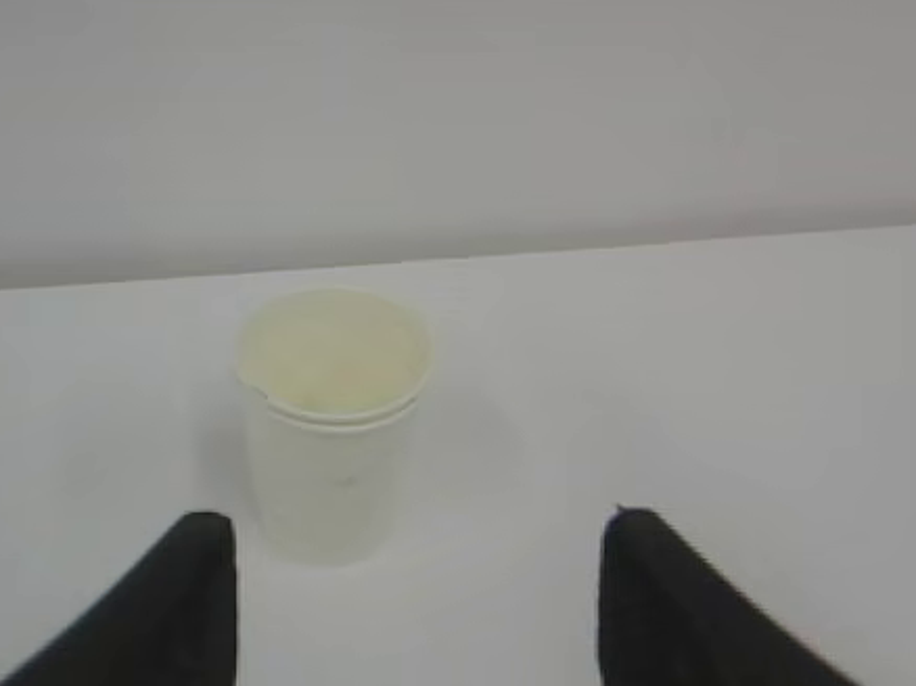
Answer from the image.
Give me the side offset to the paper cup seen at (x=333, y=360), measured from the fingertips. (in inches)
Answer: 1.2 in to the left.
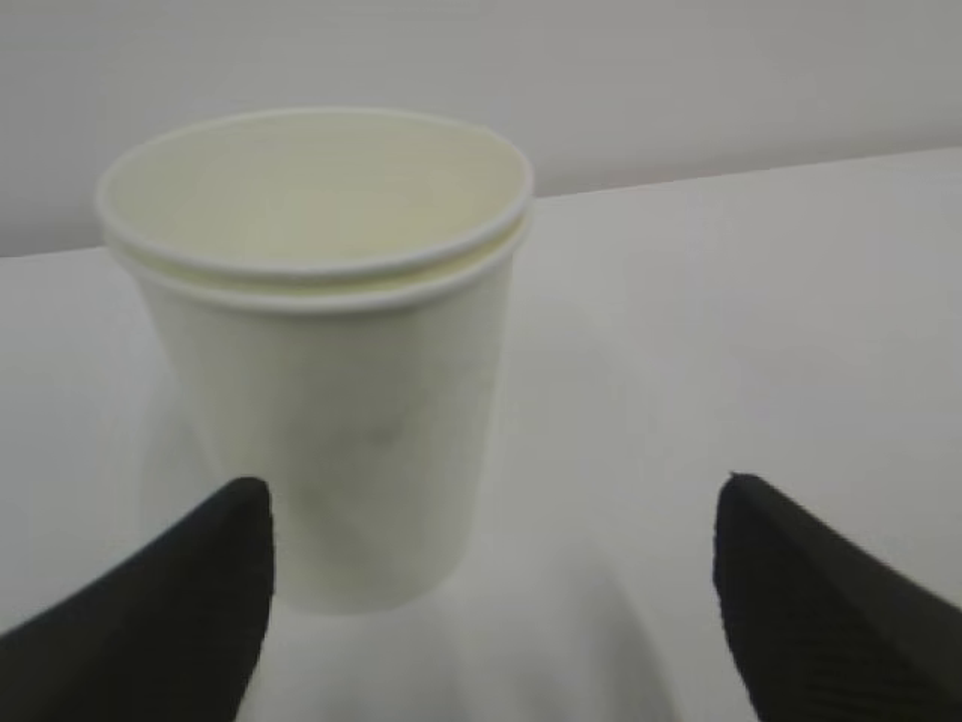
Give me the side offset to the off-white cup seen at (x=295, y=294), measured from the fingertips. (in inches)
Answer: 1.1 in to the left.
